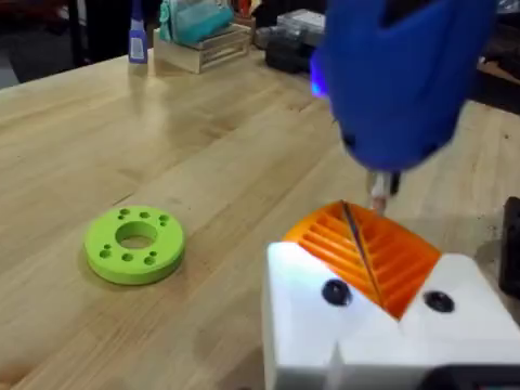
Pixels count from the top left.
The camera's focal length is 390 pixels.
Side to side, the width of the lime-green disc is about 9 cm.
